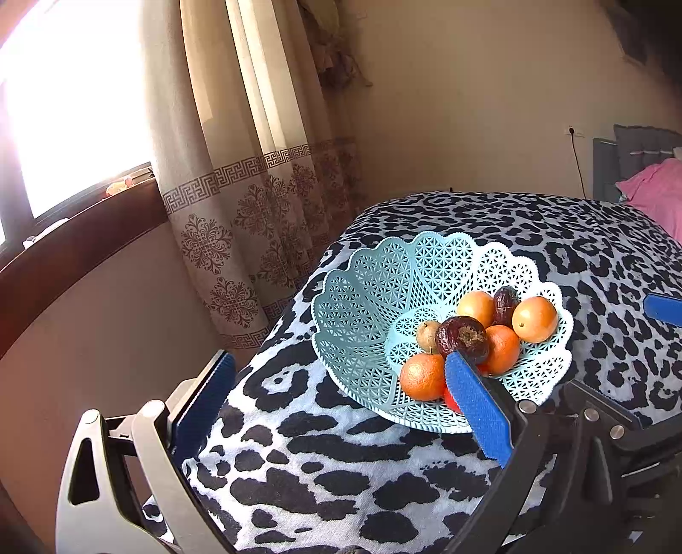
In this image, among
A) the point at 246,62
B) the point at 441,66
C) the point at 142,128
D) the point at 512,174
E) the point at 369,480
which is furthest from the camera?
the point at 512,174

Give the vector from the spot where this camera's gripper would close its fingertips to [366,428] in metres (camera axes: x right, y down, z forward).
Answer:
(0.020, 0.068, 0.030)

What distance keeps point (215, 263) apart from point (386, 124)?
1.44 meters

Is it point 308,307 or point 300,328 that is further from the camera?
point 308,307

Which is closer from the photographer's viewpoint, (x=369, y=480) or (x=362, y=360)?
(x=369, y=480)

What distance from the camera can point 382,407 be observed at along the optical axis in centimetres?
14.8

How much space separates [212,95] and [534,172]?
5.803 feet

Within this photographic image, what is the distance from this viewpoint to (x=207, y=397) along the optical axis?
3.20 inches

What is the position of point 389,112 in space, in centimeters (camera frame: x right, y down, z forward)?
(32.4, -106.3, 140.2)

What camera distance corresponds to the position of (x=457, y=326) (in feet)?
0.56

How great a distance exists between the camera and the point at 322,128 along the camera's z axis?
1174mm

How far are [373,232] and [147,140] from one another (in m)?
0.54

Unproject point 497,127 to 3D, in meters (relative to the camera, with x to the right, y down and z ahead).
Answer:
(0.994, -0.951, 1.209)

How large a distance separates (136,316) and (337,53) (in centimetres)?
161.1

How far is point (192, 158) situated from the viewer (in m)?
0.45

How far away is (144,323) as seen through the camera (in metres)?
0.47

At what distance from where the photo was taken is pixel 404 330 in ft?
0.79

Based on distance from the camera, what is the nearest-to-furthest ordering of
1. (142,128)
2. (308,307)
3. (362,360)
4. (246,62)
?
(362,360) < (308,307) < (142,128) < (246,62)

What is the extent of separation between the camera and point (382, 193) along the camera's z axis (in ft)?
5.66

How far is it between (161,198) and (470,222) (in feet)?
2.15

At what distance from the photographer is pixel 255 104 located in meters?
0.65

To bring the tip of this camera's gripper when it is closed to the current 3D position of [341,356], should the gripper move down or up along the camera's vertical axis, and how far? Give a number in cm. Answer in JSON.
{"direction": "down", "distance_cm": 2.4}

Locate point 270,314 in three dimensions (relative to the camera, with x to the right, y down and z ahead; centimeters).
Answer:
(-19.5, 10.0, 73.7)

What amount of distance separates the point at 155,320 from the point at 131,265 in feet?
0.46

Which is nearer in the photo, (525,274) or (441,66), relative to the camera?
(525,274)

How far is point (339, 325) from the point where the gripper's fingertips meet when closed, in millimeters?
95

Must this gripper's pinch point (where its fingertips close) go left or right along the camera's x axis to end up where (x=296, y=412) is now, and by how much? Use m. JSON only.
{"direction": "left", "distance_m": 0.031}
